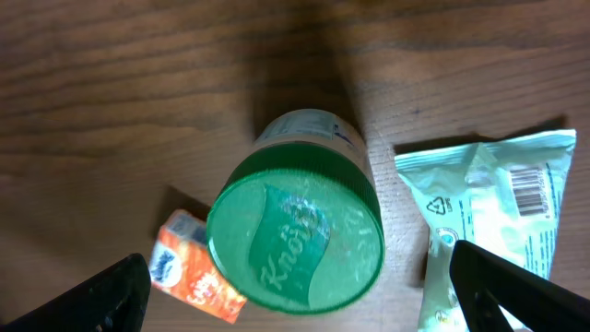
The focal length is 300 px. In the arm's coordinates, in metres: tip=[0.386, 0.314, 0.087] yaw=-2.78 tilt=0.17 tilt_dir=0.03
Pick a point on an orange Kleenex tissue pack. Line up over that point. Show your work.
Orange Kleenex tissue pack: at (185, 275)
Where the gripper would land: (298, 248)
Gap right in the image ≈ -0.083 m
Gap up in the image ≈ -0.075 m
Image right, in the arm's axes = (cos(yaw), sin(yaw)) = (cos(-2.78), sin(-2.78)) = (-0.935, -0.354)
Image up, in the arm's axes = (-sin(yaw), cos(yaw)) = (0.354, -0.935)
Move = gap right · image right + gap up · image up = -0.083 · (-0.935, -0.354) + (-0.075) · (0.354, -0.935) = (0.051, 0.100) m
New position = tip + move = (0.386, 0.314) + (0.051, 0.100) = (0.437, 0.414) m
Length of the move = √(0.051² + 0.100²) = 0.112 m
Lined up before moving (within 0.02 m)? 0.112 ≥ 0.02, so no
